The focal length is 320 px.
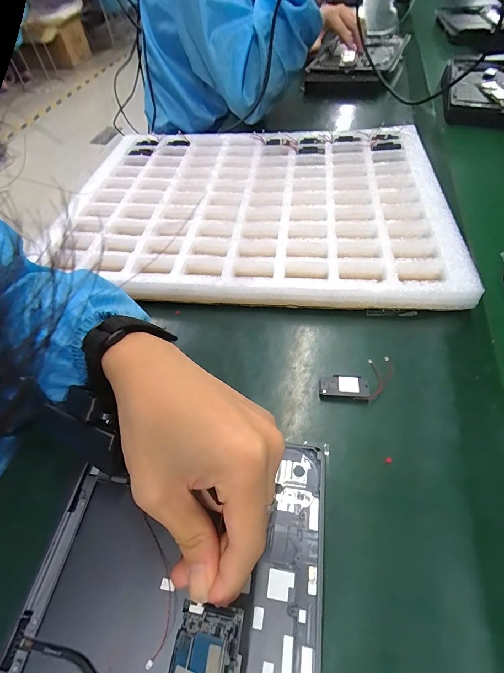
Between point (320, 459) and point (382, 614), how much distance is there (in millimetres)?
96

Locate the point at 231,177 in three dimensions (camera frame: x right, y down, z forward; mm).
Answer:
(-29, -232, 470)

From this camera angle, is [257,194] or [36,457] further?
[257,194]

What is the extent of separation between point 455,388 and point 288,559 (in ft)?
0.641

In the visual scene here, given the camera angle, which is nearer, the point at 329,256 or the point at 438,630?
the point at 438,630

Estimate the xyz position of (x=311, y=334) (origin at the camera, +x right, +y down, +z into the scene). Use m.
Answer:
(0.060, -0.001, 0.322)

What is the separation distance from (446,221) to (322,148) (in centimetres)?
24.8

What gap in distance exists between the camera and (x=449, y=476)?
0.227 metres

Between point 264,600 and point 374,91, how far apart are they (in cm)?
81.1

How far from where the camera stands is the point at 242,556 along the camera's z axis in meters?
0.147

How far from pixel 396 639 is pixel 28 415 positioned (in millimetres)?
343

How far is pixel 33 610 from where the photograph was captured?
0.578ft

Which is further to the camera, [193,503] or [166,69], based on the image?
[166,69]

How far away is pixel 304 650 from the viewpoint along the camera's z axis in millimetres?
160

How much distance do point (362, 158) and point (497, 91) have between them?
1.084 ft

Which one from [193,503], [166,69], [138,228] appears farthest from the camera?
[166,69]

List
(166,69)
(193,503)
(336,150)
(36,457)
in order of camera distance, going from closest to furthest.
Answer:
1. (193,503)
2. (36,457)
3. (336,150)
4. (166,69)

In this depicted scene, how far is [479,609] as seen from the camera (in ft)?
0.600

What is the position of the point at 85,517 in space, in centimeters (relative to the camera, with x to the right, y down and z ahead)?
(-11.3, 12.3, 20.9)

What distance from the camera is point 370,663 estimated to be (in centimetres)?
17.5

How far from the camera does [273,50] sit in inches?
23.13

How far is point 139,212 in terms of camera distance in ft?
1.397

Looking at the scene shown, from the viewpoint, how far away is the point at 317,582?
0.576 feet
